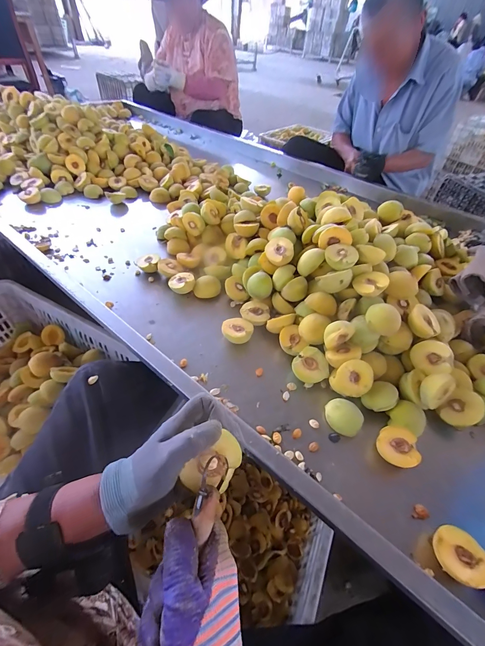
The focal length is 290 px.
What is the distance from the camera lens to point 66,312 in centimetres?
78.4

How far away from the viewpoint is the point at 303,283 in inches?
23.73

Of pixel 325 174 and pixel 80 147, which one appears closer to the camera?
pixel 80 147

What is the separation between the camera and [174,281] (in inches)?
26.10

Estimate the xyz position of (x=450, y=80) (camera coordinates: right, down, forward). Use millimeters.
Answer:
(730, -852, 1031)

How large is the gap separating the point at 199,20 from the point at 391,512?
7.896 feet

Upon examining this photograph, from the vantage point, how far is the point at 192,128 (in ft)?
5.132

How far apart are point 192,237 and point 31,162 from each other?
2.296ft

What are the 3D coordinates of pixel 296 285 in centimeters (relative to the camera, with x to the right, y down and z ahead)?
(11.0, -7.6, 60.1)

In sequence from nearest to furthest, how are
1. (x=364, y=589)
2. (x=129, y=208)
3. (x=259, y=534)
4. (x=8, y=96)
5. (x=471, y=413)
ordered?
(x=471, y=413), (x=259, y=534), (x=364, y=589), (x=129, y=208), (x=8, y=96)

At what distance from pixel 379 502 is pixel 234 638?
0.275 metres

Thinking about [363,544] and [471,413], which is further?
[471,413]

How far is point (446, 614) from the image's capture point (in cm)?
29.0

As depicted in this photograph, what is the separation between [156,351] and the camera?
0.490 meters

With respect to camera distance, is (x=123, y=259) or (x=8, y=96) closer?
(x=123, y=259)

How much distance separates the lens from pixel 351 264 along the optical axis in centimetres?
56.1

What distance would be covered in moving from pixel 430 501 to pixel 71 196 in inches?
47.55

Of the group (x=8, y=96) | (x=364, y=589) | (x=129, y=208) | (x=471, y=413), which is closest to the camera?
(x=471, y=413)

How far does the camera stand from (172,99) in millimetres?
1777

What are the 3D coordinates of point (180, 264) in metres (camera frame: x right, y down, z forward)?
(-0.151, -0.143, 0.718)

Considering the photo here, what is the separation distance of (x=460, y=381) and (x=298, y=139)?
1261 millimetres

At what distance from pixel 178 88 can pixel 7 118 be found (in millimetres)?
952

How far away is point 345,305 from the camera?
0.554m
